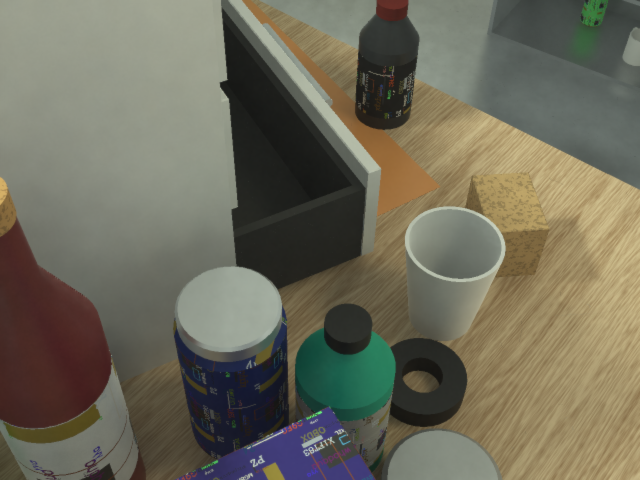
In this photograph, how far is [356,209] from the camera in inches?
27.75

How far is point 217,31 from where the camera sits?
511mm

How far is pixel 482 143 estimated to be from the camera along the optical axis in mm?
872

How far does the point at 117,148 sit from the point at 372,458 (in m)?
0.283

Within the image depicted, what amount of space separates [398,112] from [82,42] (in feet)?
1.527

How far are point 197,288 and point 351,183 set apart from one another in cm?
19.3

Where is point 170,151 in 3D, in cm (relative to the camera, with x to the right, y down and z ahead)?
(-9.4, -5.6, 53.6)

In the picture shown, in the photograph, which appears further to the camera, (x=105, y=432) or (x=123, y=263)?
(x=123, y=263)

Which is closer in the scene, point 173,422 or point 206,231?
point 206,231

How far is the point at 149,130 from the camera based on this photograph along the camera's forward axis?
51.6 cm

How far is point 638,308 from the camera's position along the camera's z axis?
0.735 metres

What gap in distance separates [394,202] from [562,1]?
213.6cm

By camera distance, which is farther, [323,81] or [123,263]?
[323,81]

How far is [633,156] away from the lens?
224.8cm

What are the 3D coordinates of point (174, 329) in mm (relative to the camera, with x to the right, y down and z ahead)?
(-95, 58, 554)

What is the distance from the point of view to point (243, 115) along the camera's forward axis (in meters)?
0.873

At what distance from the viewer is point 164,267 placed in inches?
23.97
